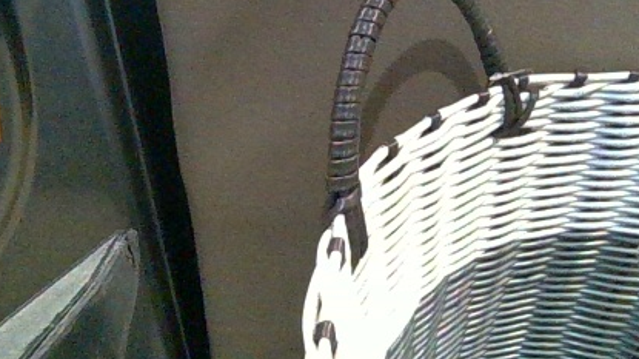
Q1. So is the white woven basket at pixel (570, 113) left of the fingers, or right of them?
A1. Right.

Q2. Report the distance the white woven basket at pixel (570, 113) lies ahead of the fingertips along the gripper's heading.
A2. Approx. 22.7 centimetres.

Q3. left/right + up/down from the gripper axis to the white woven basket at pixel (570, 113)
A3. Right: 13.3 centimetres, down: 11.1 centimetres.

